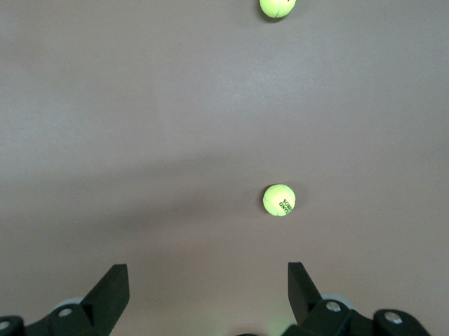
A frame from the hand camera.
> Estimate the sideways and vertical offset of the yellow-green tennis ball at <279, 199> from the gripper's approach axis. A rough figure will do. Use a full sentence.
The gripper should go 13 cm to the right and 5 cm down.
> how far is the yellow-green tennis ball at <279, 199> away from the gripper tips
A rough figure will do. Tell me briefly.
Around 42 cm to the yellow-green tennis ball at <279, 199>.
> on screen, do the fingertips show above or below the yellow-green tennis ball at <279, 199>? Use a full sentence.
In the photo, the fingertips are below the yellow-green tennis ball at <279, 199>.
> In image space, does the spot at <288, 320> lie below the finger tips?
Yes.
